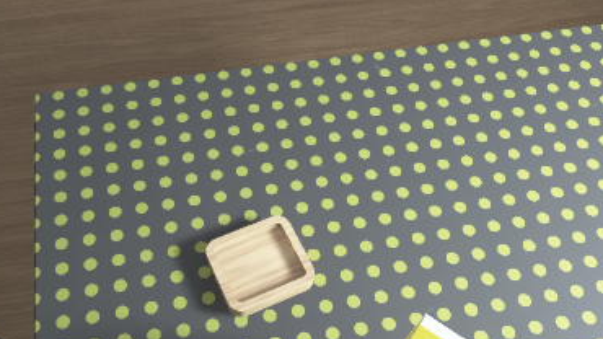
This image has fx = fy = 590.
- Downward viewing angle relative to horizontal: 57 degrees
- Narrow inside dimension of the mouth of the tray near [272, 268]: 0.058 metres
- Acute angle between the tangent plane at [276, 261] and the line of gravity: 90 degrees
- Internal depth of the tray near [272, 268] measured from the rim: 0.008 metres
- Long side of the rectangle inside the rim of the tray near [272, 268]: 0.066 metres
